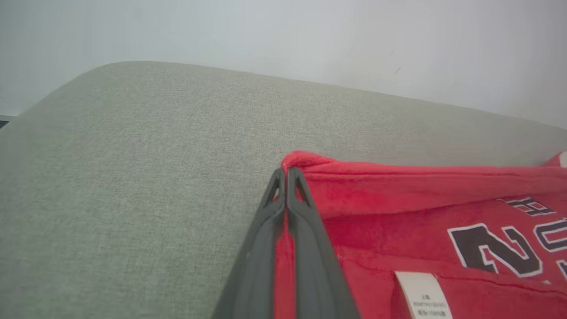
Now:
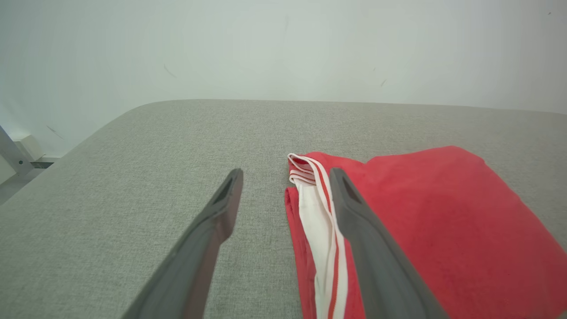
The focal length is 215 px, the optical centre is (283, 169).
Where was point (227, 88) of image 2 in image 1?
[219, 53]
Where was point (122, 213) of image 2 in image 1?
[83, 254]
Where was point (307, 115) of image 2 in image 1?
[327, 107]
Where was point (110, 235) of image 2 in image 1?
[66, 294]
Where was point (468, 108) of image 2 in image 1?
[490, 117]
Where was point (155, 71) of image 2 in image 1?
[127, 18]
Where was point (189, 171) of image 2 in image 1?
[184, 185]
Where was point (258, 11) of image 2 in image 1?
out of view
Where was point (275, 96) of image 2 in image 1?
[276, 70]
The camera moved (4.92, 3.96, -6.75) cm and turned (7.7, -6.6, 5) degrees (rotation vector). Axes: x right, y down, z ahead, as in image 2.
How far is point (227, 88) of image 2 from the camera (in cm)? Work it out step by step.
In image 1: (219, 53)
Lens distortion: small
With the camera's turn undone = (219, 53) rotated by (-7.7, 6.6, -5) degrees = (240, 95)
Parallax in x = 240 - 227 = 13 px
Pixels from centre = 240 - 283 = -43 px
Depth = (focal length × move right - pixels from centre × move ahead) / parallax = (215 × 4.92 - (-43) × (-6.75)) / 13 = (1057.8 - 290.25) / 13 = 767.55 / 13 = 59.0 cm
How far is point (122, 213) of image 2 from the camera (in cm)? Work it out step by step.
In image 1: (83, 254)
Lens distortion: too large to triangulate
Estimated depth ≈ 20.0 cm
